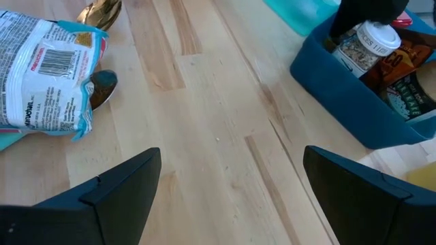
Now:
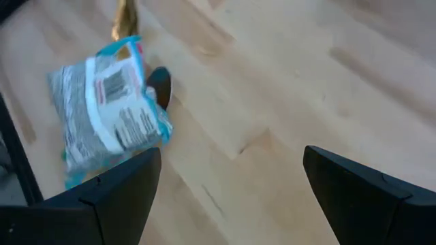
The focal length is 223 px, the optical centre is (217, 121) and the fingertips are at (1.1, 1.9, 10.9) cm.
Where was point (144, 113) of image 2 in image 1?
[73, 103]
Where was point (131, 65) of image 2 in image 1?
[87, 55]
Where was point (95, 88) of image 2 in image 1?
[34, 52]
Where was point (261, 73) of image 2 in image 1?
[192, 125]
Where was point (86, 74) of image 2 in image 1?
[31, 33]
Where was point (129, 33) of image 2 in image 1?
[99, 26]
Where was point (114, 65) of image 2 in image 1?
[69, 44]
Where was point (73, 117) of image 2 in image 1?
out of view
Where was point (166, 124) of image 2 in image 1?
[87, 123]
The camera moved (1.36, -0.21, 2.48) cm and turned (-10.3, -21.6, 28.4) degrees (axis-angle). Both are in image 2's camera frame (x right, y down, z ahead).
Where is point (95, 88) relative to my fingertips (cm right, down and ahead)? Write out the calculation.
Match in image 1: (34, 52)
Lens distortion: small
With the camera's turn undone = (34, 52) rotated by (10.3, 21.6, -28.4) degrees = (123, 89)
Parallax in x = 123 - 95 = 28 px
Pixels from centre = 123 - 217 = -94 px
Depth = (focal length * move right - pixels from centre * move ahead) / parallax = (223 * 1.36 - (-94) * 2.48) / 28 = (303.28 - (-233.12)) / 28 = 536.4 / 28 = 19.2 cm
Right of the camera ~ -10.7 cm
Down from the camera ~ -2.8 cm
Offset = (right, down, depth) - fingertips = (-10.7, -2.8, 19.2) - (1.1, 1.9, 10.9) = (-11.8, -4.7, 8.3) cm
Between the fingers? no
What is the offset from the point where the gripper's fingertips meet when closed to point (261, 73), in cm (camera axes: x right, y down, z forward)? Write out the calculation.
Match in image 1: (192, 125)
Lens distortion: small
With the camera's turn undone = (192, 125) rotated by (10.3, 21.6, -28.4) degrees = (269, 76)
Parallax in x = 269 - 261 = 8 px, too small to triangulate
Depth ~ 21.6 cm
Right of the camera = (x - centre x) * depth / focal length = (261 - 217) * 21.6 / 223 = 4.3 cm
Down from the camera = (y - centre y) * depth / focal length = (73 - 121) * 21.6 / 223 = -4.6 cm
Offset = (right, down, depth) - fingertips = (4.3, -4.6, 21.6) - (1.1, 1.9, 10.9) = (3.2, -6.5, 10.7) cm
Between the fingers? no
